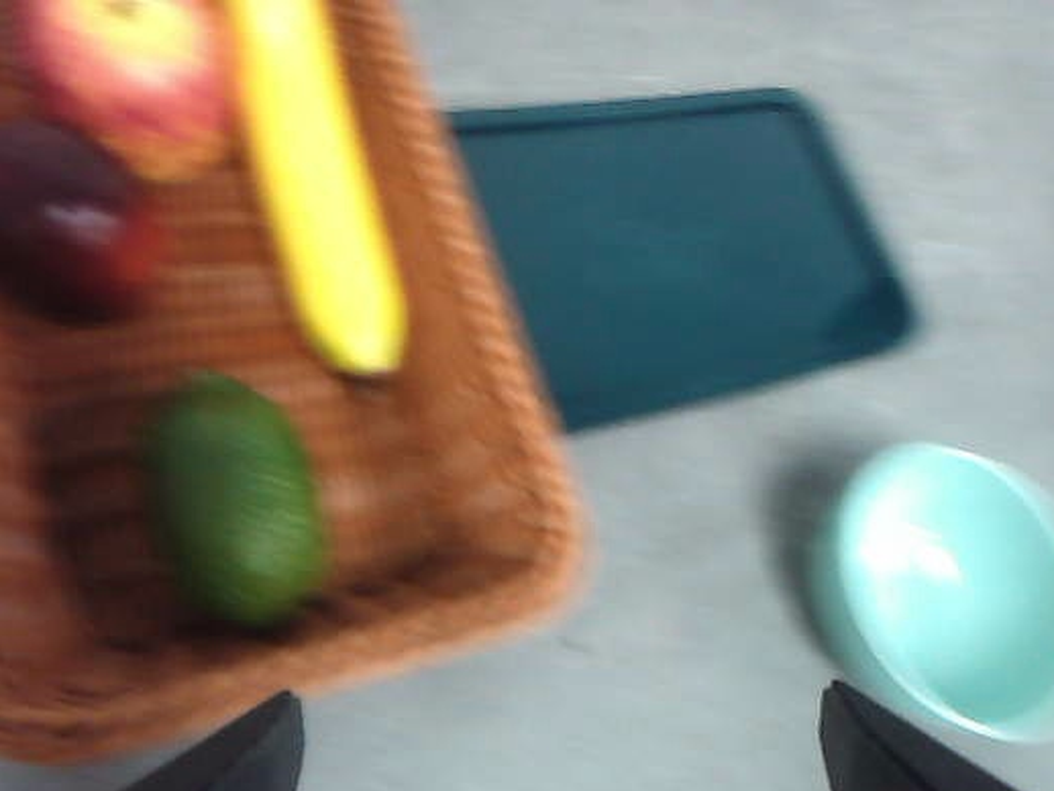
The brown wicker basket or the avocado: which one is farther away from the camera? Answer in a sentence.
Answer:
From the camera's viewpoint, the farther of the brown wicker basket and the avocado is the brown wicker basket.
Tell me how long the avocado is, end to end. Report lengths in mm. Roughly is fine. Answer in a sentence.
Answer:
At full length, the avocado measures close to 87 mm.
